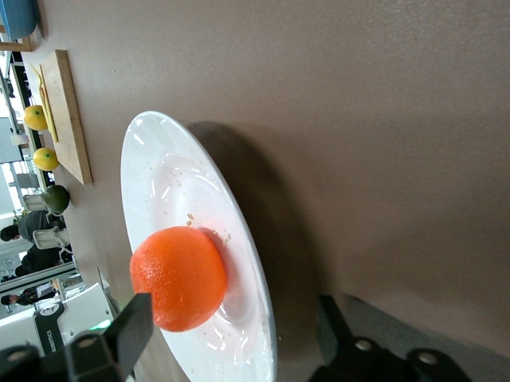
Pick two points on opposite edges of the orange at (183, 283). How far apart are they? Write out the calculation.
Actual span ≈ 7.1 cm
Edges: (161, 230), (201, 323)
Apparent span = √((201 - 161)² + (323 - 230)²) = 101 px
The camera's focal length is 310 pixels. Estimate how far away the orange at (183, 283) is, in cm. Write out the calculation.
Distance = focal length × actual span / apparent span = 310 × 7.1 / 101 = 21.8 cm
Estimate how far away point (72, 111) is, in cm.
54.3
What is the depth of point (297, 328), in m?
0.19
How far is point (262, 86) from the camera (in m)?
0.17
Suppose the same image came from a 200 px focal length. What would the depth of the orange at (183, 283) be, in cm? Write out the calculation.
Distance = focal length × actual span / apparent span = 200 × 7.1 / 101 = 14.1 cm
